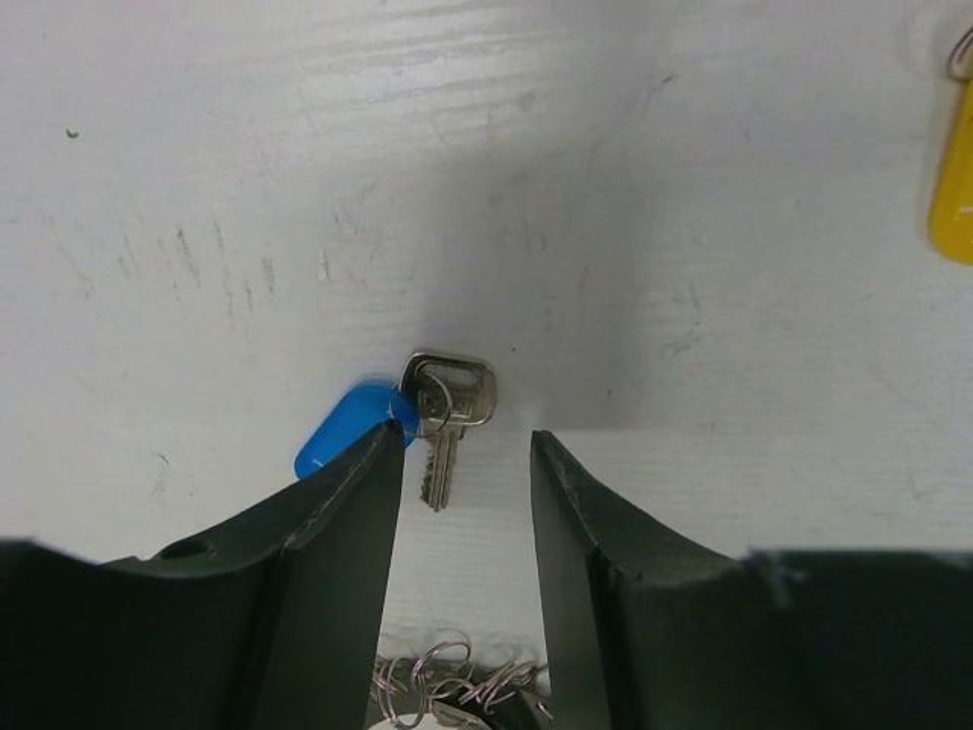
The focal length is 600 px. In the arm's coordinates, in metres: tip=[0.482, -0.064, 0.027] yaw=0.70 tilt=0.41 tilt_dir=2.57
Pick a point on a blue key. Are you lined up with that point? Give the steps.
Blue key: pixel (373, 402)
Going straight down, the gripper lands at: (471, 414)
Gap right in the image ≈ -0.025 m
Gap up in the image ≈ 0.004 m
Image right, in the arm's axes = (cos(yaw), sin(yaw)) = (cos(0.70), sin(0.70)) = (0.765, 0.644)
Image up, in the arm's axes = (-sin(yaw), cos(yaw)) = (-0.644, 0.765)
Move = gap right · image right + gap up · image up = -0.025 · (0.765, 0.644) + 0.004 · (-0.644, 0.765) = (-0.022, -0.013) m
Goal = tip + move = (0.482, -0.064) + (-0.022, -0.013) = (0.460, -0.077) m
Distance to move = √((-0.022)² + (-0.013)²) = 0.026 m
Lined up (within 0.02 m)? 0.026 ≥ 0.02, so no
